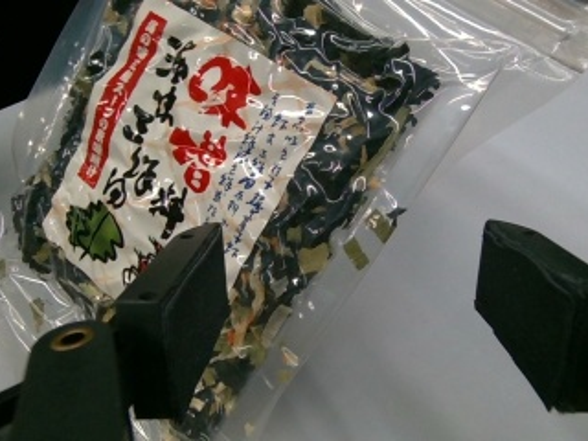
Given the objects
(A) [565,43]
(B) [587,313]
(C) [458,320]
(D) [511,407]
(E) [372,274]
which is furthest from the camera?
(A) [565,43]

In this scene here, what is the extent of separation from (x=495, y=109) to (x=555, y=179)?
0.070m

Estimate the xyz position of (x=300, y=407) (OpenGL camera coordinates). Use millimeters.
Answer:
(3, -85, -181)

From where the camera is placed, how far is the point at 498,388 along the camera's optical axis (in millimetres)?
172

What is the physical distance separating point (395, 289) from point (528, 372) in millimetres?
133

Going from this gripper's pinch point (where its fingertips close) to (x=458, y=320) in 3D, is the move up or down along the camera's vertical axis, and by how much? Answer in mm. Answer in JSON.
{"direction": "down", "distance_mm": 43}

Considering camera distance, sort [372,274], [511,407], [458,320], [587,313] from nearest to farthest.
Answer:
[587,313]
[511,407]
[458,320]
[372,274]

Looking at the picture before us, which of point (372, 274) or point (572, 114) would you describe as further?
point (572, 114)

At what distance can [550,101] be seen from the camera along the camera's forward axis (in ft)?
0.911

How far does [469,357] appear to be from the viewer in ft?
0.598

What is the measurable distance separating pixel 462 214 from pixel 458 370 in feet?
0.306

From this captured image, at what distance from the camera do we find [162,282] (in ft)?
0.242

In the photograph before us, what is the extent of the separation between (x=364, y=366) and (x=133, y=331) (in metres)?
0.144

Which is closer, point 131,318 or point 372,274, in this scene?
point 131,318

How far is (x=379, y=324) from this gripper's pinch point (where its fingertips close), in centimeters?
10.3

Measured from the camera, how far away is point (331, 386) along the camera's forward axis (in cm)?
18.4

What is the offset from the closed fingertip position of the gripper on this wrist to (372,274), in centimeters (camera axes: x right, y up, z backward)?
(2.7, -2.3, -10.6)

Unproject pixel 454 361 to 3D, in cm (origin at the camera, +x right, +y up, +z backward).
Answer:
(7.6, -6.6, -18.3)

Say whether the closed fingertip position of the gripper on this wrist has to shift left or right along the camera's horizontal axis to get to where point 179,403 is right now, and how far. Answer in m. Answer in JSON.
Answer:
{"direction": "left", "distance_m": 0.036}

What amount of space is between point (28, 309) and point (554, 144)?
1.141 ft

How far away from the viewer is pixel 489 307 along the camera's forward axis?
0.091 metres

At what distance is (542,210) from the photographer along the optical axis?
0.224 m

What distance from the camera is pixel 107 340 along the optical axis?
6.5cm

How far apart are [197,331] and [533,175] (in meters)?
0.238

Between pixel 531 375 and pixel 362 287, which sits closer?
pixel 531 375

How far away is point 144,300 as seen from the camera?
0.068 meters

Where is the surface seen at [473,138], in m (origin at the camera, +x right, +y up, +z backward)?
(0.123, 0.056, -0.266)
